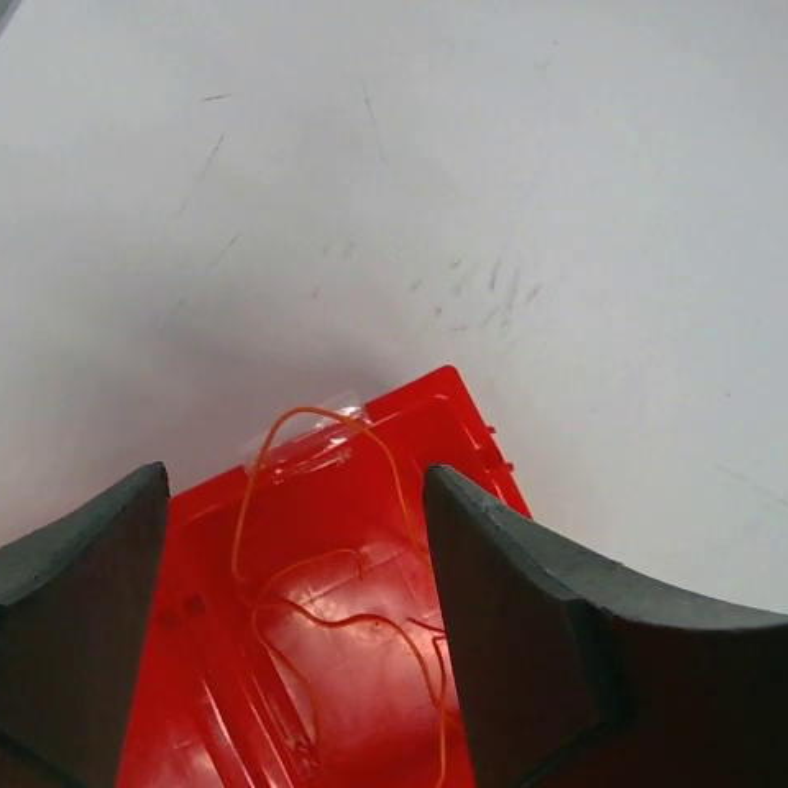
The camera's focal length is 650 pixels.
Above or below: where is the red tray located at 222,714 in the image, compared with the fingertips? In the image, the red tray located at 222,714 is below the fingertips.
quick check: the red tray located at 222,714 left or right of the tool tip I'm going with left.
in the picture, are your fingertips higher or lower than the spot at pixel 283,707 The fingertips are higher in the picture.
